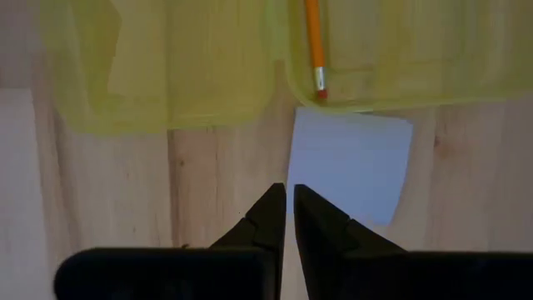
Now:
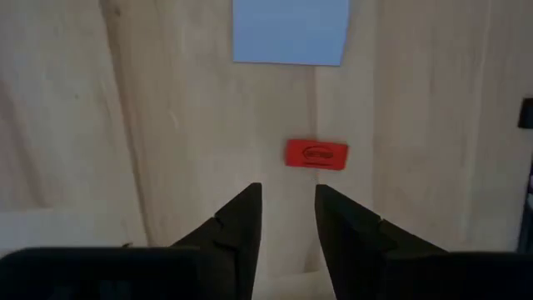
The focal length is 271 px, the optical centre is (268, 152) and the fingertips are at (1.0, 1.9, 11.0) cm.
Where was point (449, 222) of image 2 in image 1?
out of view
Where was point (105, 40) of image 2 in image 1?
[167, 182]
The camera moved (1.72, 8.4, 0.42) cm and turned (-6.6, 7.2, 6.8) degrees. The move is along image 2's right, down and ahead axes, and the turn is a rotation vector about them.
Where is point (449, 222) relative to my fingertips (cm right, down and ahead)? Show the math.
Same point in image 1: out of view, so can't triangulate
Estimated depth ~ 23.9 cm
Right of the camera ~ 16.2 cm
Down from the camera ~ 6.3 cm
Offset = (right, down, depth) - fingertips = (16.2, 6.3, 23.9) - (1.0, 1.9, 11.0) = (15.2, 4.4, 12.9) cm
Between the fingers? no
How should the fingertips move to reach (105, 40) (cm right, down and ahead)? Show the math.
Same point in image 1: (167, 182)
Lens distortion: small
With the camera's turn undone = (167, 182) rotated by (6.6, -7.2, -6.8) degrees = (130, 166)
Disparity in y = 166 - 40 = 126 px
Pixels from centre = 166 - 152 = 14 px
Depth = (focal length * move down - pixels from centre * move ahead) / disparity = (271 * 8.4 - 14 * 0.42) / 126 = (2276.4 - 5.88) / 126 = 2270.52 / 126 = 18.0 cm
Right of the camera ~ -11.0 cm
Down from the camera ~ -7.6 cm
Offset = (right, down, depth) - fingertips = (-11.0, -7.6, 18.0) - (1.0, 1.9, 11.0) = (-12.0, -9.5, 7.0) cm
Between the fingers? no
